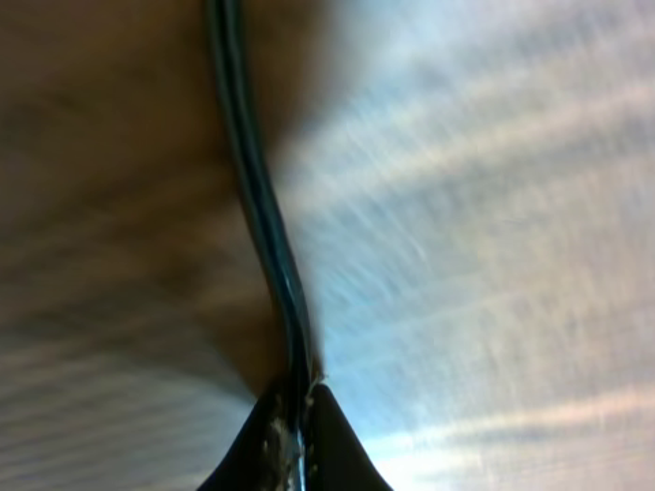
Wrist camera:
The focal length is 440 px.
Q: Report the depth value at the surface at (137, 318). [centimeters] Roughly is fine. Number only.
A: 8
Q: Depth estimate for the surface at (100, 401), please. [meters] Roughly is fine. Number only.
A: 0.09
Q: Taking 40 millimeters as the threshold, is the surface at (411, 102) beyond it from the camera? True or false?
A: true
